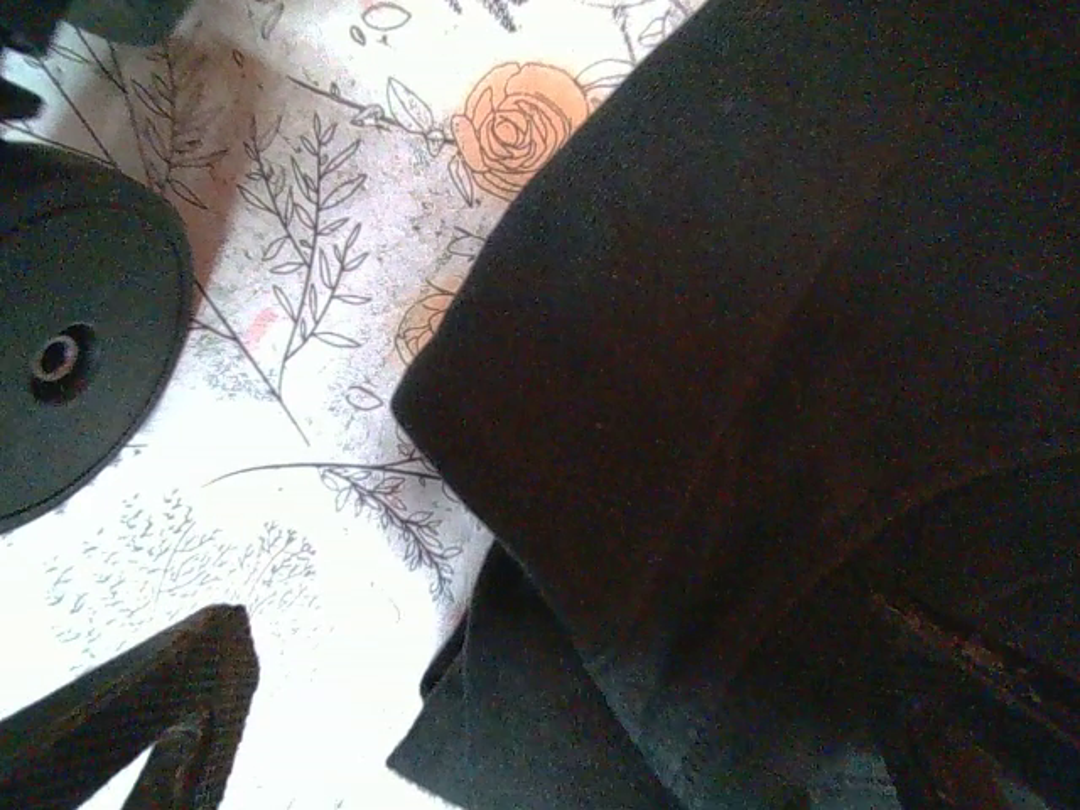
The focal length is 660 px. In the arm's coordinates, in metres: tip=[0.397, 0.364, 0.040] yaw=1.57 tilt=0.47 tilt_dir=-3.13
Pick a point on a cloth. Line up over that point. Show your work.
Cloth: at (770, 316)
Going straight down, the gripper lands at: (555, 581)
Offset right in the image ≈ 0.039 m
Offset up in the image ≈ 0.049 m
Image right, in the arm's axes = (cos(yaw), sin(yaw)) = (cos(1.57), sin(1.57)) = (0.001, 1.000)
Image up, in the arm's axes = (-sin(yaw), cos(yaw)) = (-1.000, 0.001)
Move = offset right × image right + offset up × image up = 0.039 × (0.001, 1.000) + 0.049 × (-1.000, 0.001) = (-0.049, 0.039) m
Target = tip + move = (0.397, 0.364) + (-0.049, 0.039) = (0.348, 0.403) m
Distance to move = √((-0.049)² + 0.039²) = 0.063 m
Lined up already (within 0.02 m)? 0.063 ≥ 0.02, so no
